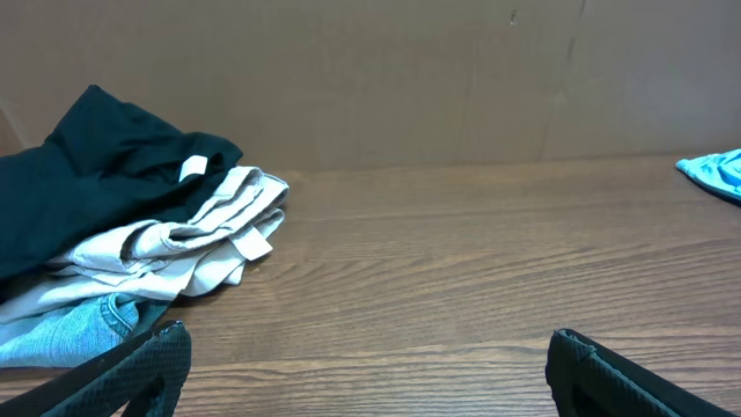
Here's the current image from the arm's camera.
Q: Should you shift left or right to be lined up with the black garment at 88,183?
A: Left.
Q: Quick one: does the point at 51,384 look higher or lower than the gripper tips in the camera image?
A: Lower.
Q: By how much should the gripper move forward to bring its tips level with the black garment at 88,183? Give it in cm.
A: 24 cm.
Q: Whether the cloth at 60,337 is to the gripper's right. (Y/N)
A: N.
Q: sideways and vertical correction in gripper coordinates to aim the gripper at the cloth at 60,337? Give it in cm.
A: 23 cm left; 13 cm down.
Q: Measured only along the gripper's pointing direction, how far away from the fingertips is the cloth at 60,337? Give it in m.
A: 0.13 m.
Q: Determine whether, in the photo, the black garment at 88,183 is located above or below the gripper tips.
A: Above.
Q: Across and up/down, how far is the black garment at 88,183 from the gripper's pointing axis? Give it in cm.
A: 25 cm left; 5 cm down.
